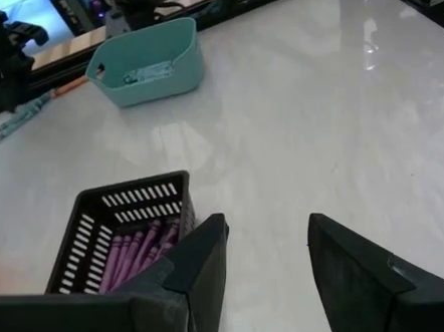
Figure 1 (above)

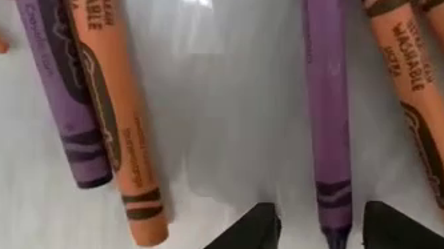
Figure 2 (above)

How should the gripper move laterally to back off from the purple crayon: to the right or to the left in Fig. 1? Right.
